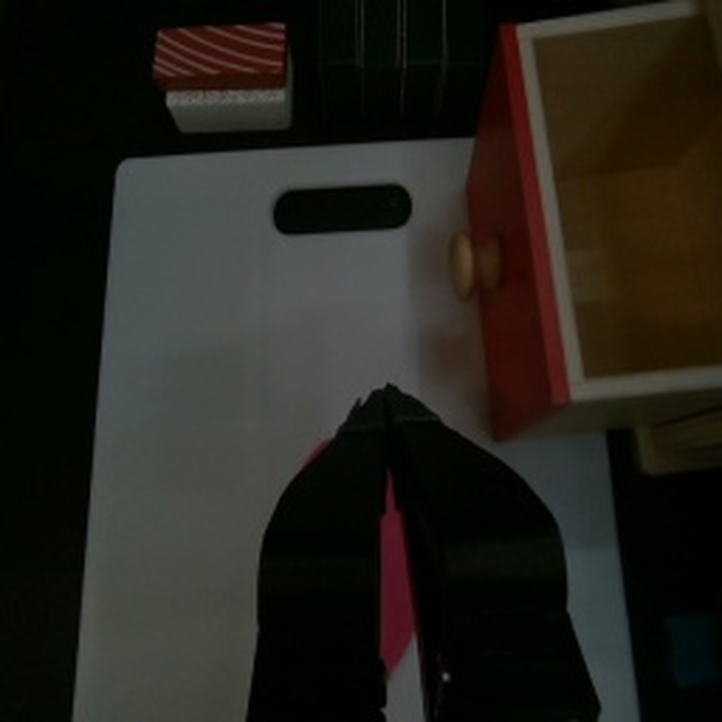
Could you estimate how far point <49, 641> is from the camera?
Somewhere near 230 millimetres.

How far is point <714, 311> from me, looking through this camera?
The camera is 225 millimetres from point <714, 311>.

Which is more close to camera, point <196, 351> or point <514, 260>?
Point <514, 260>, by the look of it.

